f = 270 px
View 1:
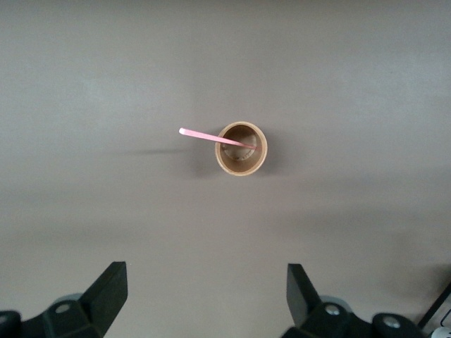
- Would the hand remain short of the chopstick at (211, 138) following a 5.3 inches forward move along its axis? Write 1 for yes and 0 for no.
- 1
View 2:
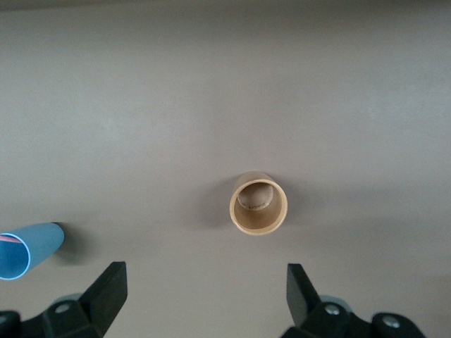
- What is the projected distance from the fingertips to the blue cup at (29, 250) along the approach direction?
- 10.4 inches
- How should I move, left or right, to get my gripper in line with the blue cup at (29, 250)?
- left
